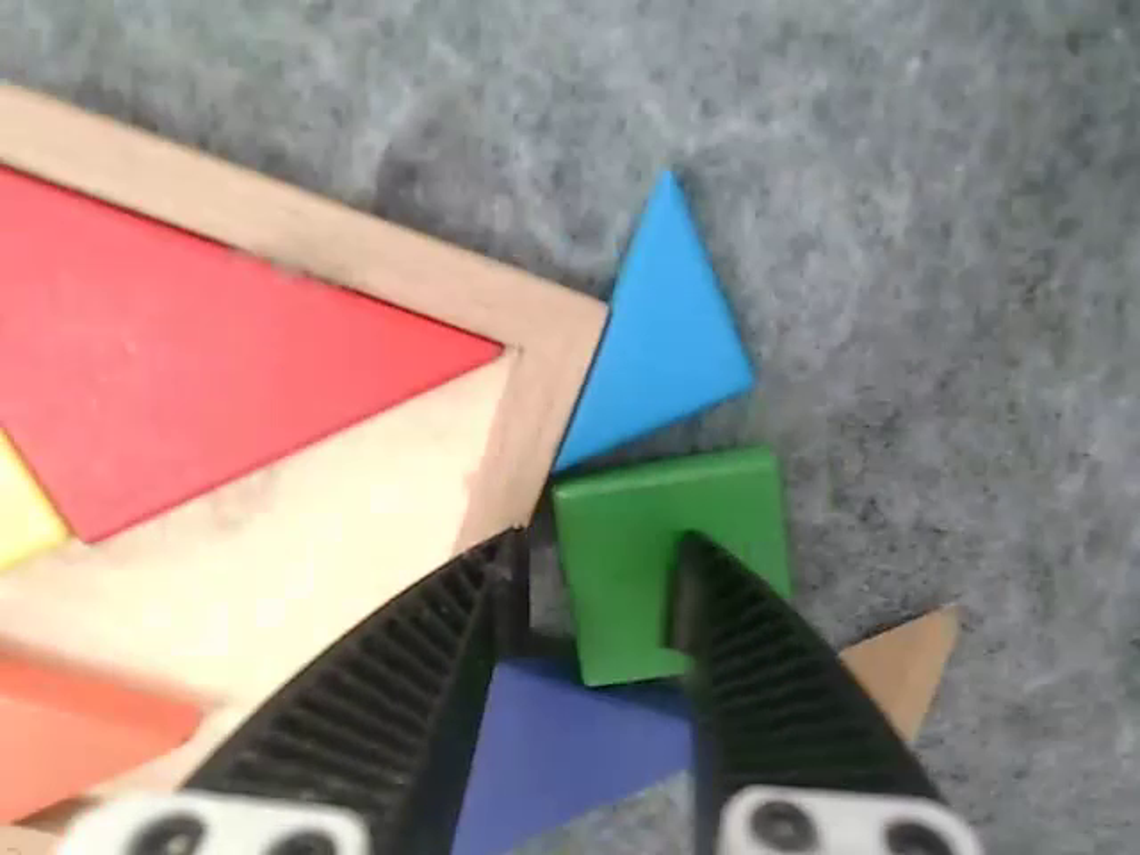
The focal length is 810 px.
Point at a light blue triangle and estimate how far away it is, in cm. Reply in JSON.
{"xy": [658, 348], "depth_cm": 12.4}
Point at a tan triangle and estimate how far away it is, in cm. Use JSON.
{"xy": [907, 654], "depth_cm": 14.7}
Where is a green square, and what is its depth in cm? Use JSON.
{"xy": [626, 590], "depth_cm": 13.3}
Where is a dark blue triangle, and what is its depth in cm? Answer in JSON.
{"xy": [572, 741], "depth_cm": 14.0}
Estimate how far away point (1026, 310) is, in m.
0.13
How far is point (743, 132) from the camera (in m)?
0.12
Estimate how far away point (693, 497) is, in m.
0.13
